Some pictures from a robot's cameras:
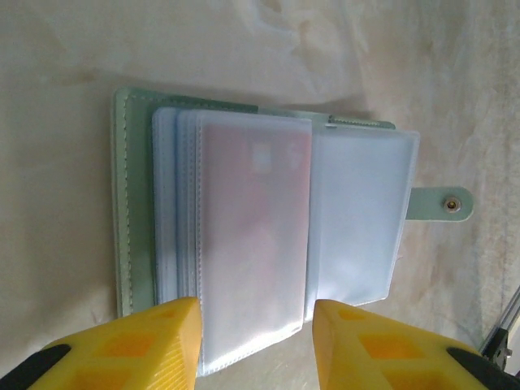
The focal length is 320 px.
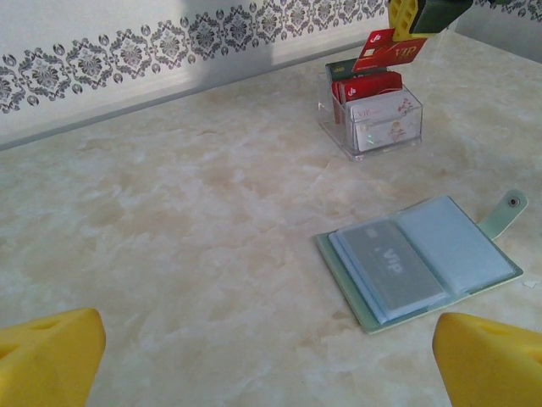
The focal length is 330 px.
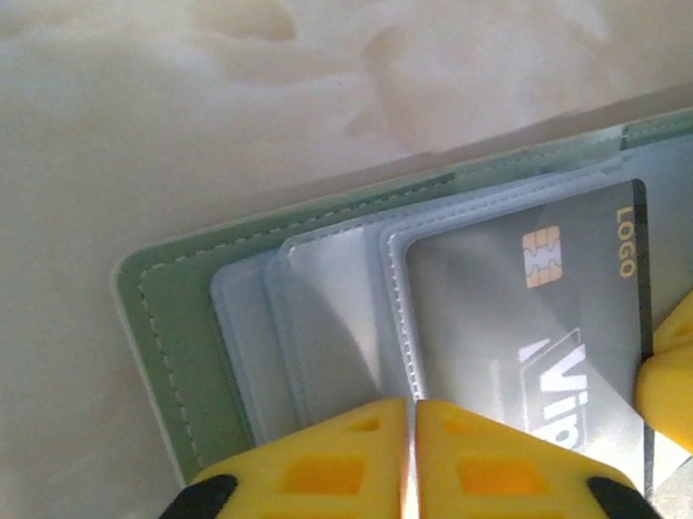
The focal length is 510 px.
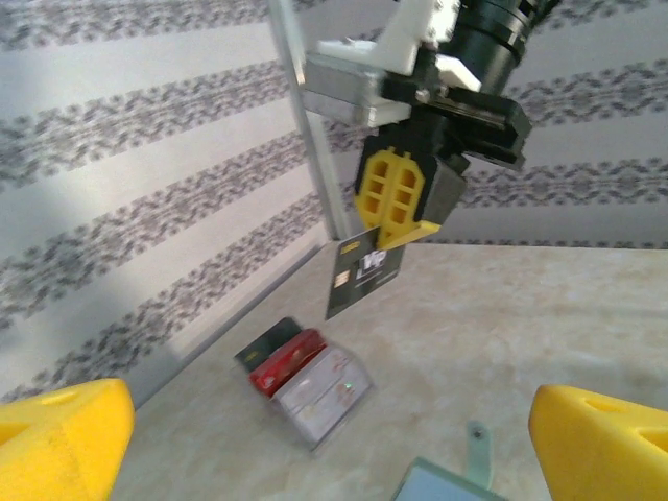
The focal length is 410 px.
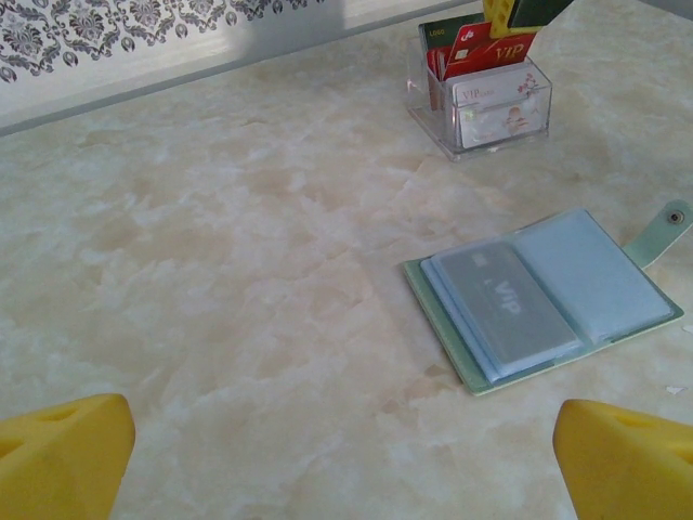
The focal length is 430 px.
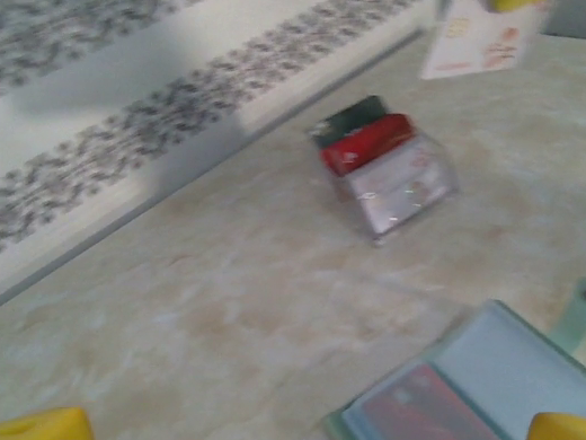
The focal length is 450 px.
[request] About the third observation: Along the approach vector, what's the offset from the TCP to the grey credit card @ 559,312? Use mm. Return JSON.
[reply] {"result_mm": 18}
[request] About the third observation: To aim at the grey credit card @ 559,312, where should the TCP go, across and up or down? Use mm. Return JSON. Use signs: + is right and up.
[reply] {"right_mm": 30, "up_mm": 12}
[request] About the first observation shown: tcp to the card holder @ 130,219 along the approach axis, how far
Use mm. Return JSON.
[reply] {"result_mm": 18}
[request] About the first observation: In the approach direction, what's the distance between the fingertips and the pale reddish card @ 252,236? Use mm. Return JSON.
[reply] {"result_mm": 35}
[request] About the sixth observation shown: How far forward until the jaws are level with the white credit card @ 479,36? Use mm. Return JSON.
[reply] {"result_mm": 195}
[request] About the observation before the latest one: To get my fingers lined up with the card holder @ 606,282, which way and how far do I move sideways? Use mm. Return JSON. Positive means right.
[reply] {"right_mm": 179}
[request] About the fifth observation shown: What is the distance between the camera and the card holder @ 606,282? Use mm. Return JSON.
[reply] {"result_mm": 285}
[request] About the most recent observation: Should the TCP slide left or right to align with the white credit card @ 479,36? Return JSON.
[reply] {"result": "right"}
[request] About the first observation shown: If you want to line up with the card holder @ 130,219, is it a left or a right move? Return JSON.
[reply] {"result": "left"}
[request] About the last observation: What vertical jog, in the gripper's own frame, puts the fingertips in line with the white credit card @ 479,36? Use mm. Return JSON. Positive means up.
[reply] {"up_mm": 81}
